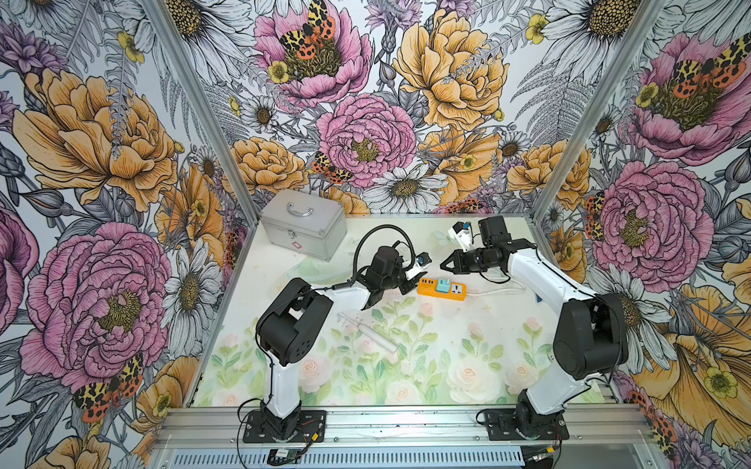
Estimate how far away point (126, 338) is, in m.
0.652
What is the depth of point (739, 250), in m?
0.565
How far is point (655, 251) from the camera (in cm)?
73.5
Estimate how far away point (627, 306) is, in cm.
82.3
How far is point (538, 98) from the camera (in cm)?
90.7
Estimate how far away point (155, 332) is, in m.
0.737
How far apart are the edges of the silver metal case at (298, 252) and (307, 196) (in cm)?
20.6
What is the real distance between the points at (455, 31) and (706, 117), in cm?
58.7
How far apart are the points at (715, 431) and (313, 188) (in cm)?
126.1
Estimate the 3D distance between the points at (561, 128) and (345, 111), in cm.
71.1
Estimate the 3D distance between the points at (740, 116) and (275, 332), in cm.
94.7
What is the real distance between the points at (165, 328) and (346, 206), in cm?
72.8
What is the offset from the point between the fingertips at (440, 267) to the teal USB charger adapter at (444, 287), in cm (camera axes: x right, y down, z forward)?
2.1, 6.5, 5.2
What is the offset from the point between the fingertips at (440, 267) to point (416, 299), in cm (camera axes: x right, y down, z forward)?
-6.1, 11.4, 9.7
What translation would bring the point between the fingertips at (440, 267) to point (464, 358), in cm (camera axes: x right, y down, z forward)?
6.6, 26.3, -2.4
